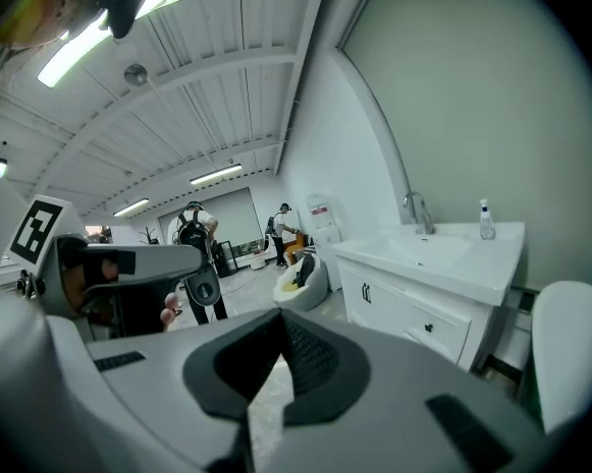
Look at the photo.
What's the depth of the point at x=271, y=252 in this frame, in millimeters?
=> 3823 mm
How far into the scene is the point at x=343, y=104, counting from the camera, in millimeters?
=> 1062 mm
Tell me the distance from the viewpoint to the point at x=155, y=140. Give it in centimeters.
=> 152.3 cm
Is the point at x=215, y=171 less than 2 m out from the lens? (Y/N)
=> N
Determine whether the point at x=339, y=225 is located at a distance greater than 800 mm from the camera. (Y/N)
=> Y
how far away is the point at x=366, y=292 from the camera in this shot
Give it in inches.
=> 33.0 in
